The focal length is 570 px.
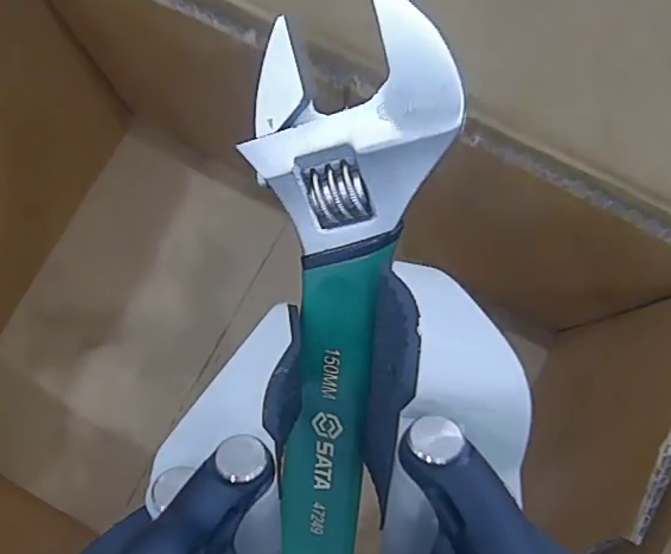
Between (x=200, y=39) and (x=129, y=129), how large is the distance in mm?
161

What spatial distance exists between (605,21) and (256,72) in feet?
0.383

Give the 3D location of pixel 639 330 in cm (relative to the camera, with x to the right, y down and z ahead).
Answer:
(11.6, 2.0, 21.5)

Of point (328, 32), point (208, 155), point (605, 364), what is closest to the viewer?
point (328, 32)

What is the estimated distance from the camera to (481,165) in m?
0.193

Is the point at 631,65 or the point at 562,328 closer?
the point at 631,65

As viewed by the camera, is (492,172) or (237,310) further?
(237,310)

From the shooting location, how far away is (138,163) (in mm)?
343

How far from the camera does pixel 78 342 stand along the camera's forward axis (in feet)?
1.059

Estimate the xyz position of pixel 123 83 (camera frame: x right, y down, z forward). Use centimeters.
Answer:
(-10.7, -9.6, 28.8)

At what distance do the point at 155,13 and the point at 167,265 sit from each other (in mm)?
157

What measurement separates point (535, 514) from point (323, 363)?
0.499 feet

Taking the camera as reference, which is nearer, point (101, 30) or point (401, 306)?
point (401, 306)

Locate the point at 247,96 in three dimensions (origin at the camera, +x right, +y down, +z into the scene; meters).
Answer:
(-0.037, -0.072, 0.231)

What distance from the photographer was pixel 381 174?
11.6cm

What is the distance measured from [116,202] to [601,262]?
0.265 metres

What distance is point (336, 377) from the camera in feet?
0.410

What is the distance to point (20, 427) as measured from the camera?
12.34 inches

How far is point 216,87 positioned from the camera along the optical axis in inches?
9.33

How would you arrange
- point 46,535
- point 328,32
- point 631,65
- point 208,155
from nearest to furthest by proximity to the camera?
point 631,65 → point 328,32 → point 46,535 → point 208,155

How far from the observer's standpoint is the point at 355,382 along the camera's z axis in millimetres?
125

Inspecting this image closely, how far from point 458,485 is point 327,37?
0.146m

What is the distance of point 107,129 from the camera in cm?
33.0
